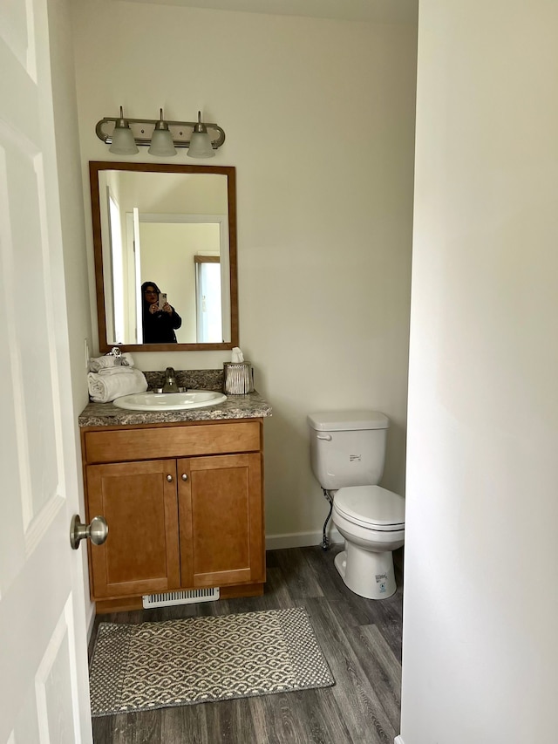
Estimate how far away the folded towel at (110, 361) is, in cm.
266.4
